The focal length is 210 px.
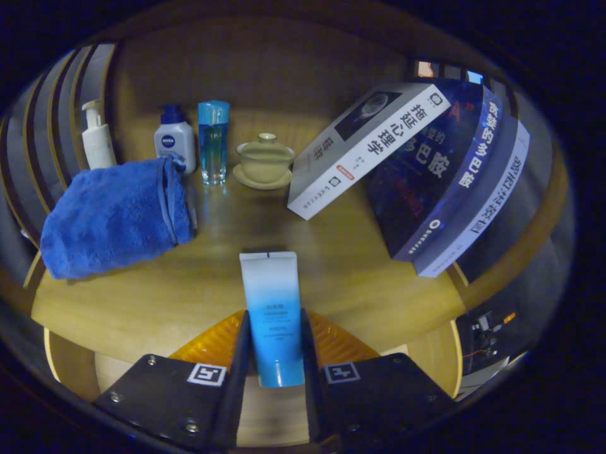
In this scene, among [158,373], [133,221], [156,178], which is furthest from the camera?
[156,178]

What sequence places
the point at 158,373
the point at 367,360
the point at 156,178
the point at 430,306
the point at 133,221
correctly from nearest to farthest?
the point at 158,373 → the point at 367,360 → the point at 133,221 → the point at 156,178 → the point at 430,306

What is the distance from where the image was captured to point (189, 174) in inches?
11.14

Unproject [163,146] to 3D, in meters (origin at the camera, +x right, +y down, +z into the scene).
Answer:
(-0.199, -0.141, 0.232)

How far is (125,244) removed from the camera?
4.94 inches

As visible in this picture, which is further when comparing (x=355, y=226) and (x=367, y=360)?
(x=355, y=226)

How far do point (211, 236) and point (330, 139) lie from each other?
0.209 m

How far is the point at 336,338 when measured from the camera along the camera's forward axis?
0.315 ft

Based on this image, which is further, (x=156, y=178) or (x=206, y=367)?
(x=156, y=178)

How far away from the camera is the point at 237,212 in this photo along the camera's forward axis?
9.52 inches

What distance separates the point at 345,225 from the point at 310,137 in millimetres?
189

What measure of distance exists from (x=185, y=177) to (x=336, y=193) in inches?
9.17

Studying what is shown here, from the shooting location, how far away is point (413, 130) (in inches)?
6.33

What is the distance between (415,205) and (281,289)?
0.178 meters

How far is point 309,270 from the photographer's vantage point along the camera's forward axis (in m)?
0.198

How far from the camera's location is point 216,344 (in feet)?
0.272

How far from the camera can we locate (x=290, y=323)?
0.118 metres

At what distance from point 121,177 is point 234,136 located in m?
0.194

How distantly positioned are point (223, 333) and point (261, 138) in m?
0.258

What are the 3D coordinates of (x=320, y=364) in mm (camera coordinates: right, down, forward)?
(10, 67, 69)

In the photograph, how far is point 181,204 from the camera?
0.158m

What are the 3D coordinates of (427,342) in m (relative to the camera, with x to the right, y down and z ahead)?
(0.136, 0.134, 0.153)

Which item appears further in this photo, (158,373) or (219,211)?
(219,211)
